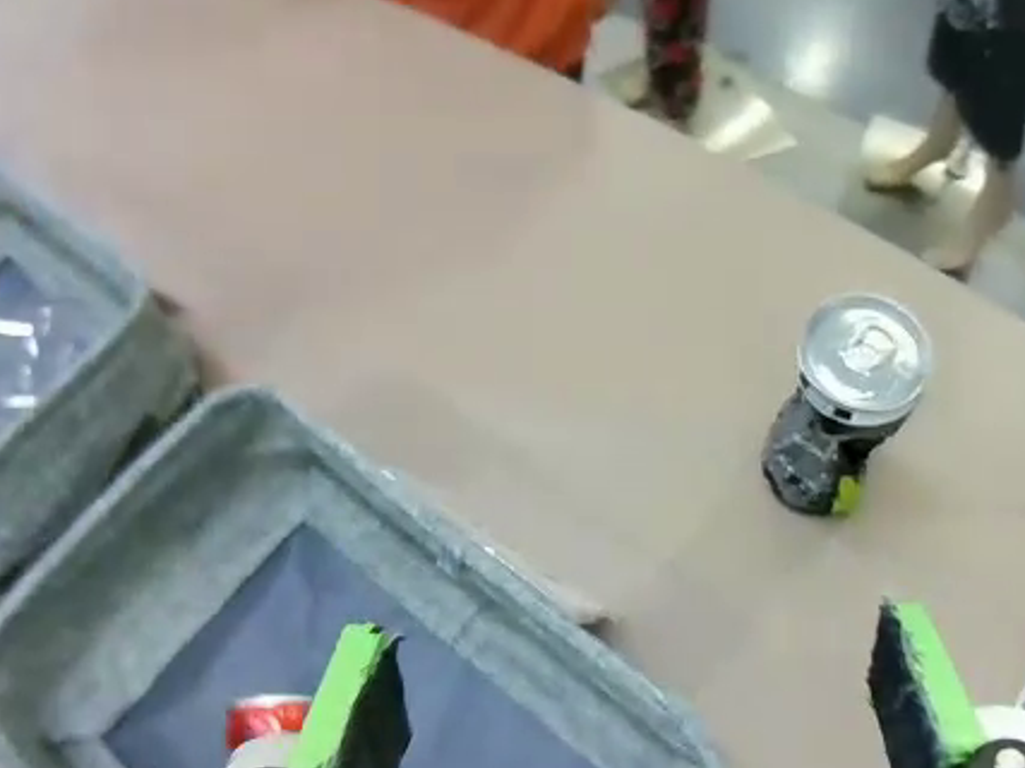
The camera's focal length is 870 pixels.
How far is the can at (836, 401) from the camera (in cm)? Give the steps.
True size ≈ 4.4 cm
Edge pixels: (797, 385), (898, 428)
Size in pixels = √((898 - 797)² + (428 - 385)²) = 110 px
Depth = focal length × true size / size in pixels = 870 × 4.4 / 110 = 34.8 cm
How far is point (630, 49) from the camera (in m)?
1.95
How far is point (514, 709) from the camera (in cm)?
38.0
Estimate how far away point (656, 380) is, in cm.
47.5
